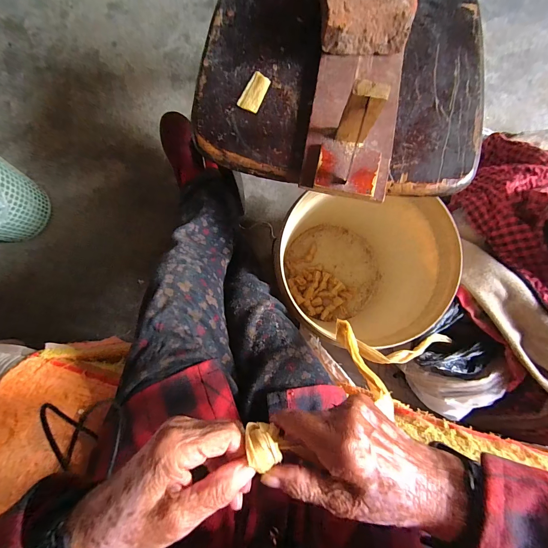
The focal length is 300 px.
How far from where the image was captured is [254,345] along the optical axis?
17.04 inches

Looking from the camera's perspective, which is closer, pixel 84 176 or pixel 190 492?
pixel 190 492

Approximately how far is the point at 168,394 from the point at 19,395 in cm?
21.8

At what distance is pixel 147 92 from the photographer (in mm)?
896

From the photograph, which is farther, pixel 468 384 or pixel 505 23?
pixel 505 23

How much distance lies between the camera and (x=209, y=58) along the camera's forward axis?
1.452 feet

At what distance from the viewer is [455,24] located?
0.456m

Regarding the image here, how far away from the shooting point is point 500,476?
210 mm

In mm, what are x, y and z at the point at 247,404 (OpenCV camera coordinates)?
(-35, 176, 403)

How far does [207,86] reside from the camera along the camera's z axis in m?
0.438

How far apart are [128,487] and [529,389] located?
0.660 meters

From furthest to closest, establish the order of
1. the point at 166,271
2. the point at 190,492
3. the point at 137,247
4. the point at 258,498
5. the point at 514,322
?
the point at 137,247 > the point at 514,322 > the point at 166,271 > the point at 258,498 > the point at 190,492

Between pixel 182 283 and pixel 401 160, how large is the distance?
354mm

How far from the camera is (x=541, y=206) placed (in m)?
0.555

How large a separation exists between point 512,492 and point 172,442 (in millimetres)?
230

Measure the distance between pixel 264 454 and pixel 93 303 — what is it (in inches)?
31.66

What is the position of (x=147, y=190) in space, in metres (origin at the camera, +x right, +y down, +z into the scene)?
(-0.372, -0.246, 0.878)

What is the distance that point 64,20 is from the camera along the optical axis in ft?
3.064

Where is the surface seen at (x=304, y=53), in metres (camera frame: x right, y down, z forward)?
(0.046, -0.336, 0.454)

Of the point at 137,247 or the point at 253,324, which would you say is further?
the point at 137,247

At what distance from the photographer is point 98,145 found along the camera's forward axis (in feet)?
2.903

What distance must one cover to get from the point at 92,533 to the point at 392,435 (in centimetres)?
20.8

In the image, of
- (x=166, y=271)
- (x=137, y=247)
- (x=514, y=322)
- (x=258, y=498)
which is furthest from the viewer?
(x=137, y=247)
